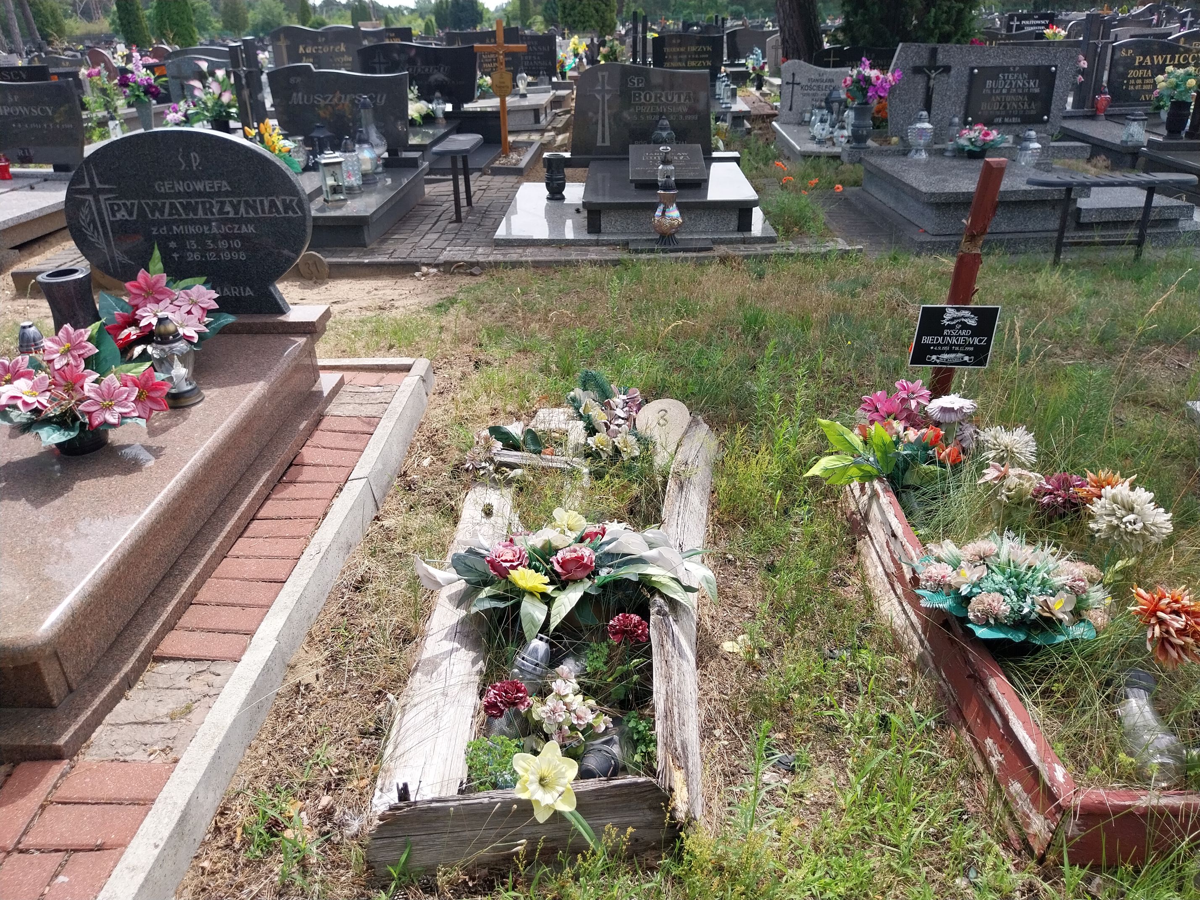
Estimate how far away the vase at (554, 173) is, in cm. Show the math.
Endpoints: (554, 152), (554, 200)
Real span: about 35.6 cm
Span in the image = 200 - 152 = 48 px
Focal length: about 900 px
Depth = focal length * real span / span in the image = 900 * 35.6 / 48 = 667.5 cm
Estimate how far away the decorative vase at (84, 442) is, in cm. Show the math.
Endpoints: (56, 448), (108, 431)
Real span: about 15.5 cm
Span in the image = sqrt((108 - 56)^2 + (448 - 431)^2) = 55 px
Depth = focal length * real span / span in the image = 900 * 15.5 / 55 = 253.6 cm
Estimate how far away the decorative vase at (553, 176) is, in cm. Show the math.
Endpoints: (555, 152), (552, 200)
Real span: about 35.6 cm
Span in the image = sqrt((555 - 552)^2 + (200 - 152)^2) = 48 px
Depth = focal length * real span / span in the image = 900 * 35.6 / 48 = 667.5 cm
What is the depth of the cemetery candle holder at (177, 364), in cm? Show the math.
Endpoints: (161, 313), (187, 406)
Real span: about 30.1 cm
Span in the image = sqrt((187 - 161)^2 + (406 - 313)^2) = 97 px
Depth = focal length * real span / span in the image = 900 * 30.1 / 97 = 279.3 cm
